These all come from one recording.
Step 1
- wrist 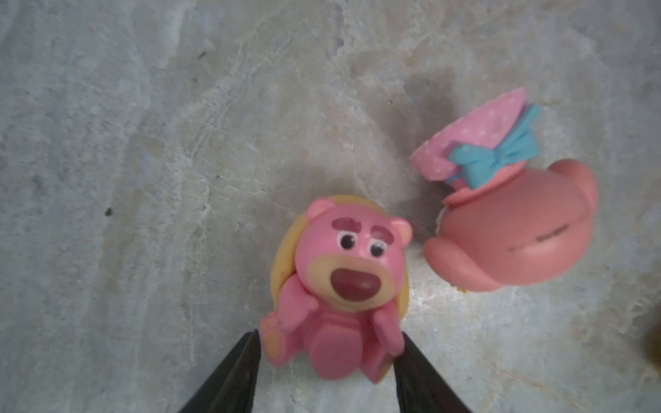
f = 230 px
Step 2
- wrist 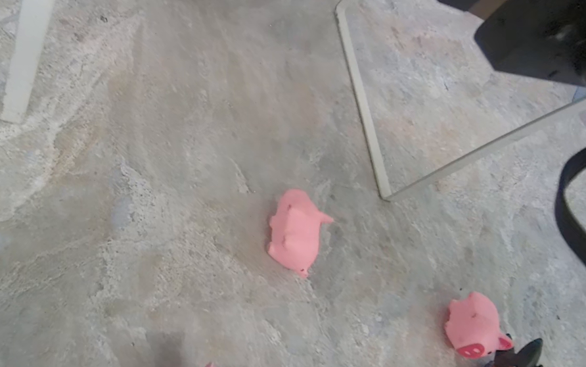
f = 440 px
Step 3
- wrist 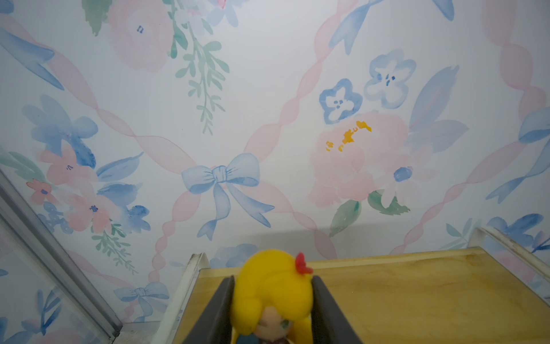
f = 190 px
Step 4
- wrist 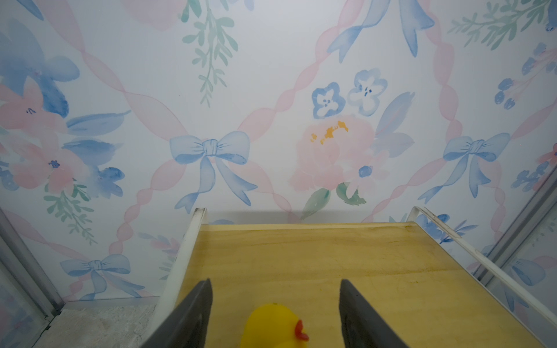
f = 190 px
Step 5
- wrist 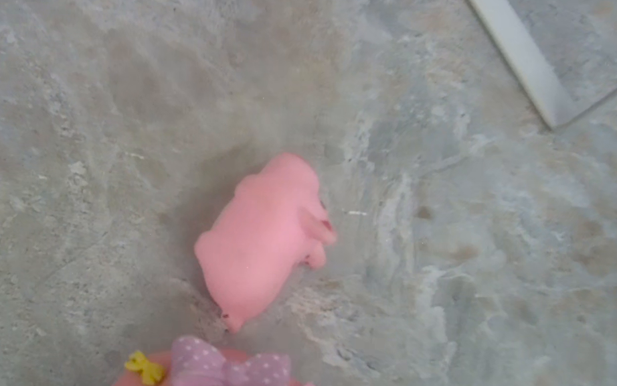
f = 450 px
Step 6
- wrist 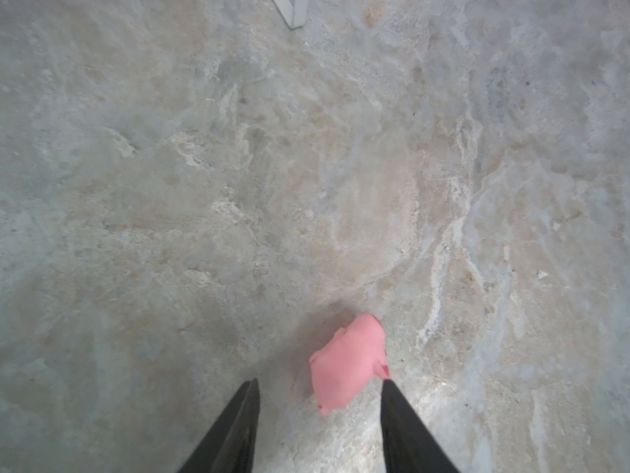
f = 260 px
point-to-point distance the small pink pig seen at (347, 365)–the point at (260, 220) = 3.6 inches.
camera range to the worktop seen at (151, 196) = 6.3 inches.
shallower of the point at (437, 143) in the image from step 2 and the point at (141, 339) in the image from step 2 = The point at (141, 339) in the image from step 2.
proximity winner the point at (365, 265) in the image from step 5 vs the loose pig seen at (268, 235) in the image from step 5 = The loose pig seen at (268, 235) in the image from step 5.
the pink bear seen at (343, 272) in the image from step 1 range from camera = 2.6 inches.
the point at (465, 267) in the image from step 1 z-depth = 3.1 inches.
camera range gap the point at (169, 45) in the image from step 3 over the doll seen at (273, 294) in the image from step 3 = 7.6 inches.
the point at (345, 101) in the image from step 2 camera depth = 16.1 inches.
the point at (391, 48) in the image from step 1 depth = 3.8 inches.
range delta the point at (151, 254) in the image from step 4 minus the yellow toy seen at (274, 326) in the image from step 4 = 13.4 inches.
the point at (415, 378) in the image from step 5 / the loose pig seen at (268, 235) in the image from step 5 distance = 2.6 inches.
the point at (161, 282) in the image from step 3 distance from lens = 18.3 inches.
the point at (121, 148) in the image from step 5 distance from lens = 6.0 inches.
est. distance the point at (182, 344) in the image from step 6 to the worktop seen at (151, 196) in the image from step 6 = 3.3 inches.
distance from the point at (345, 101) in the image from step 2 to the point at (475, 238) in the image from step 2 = 6.4 inches.
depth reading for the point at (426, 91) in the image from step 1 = 3.8 inches.
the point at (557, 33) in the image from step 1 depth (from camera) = 3.8 inches.
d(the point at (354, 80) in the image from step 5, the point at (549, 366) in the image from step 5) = 4.2 inches.
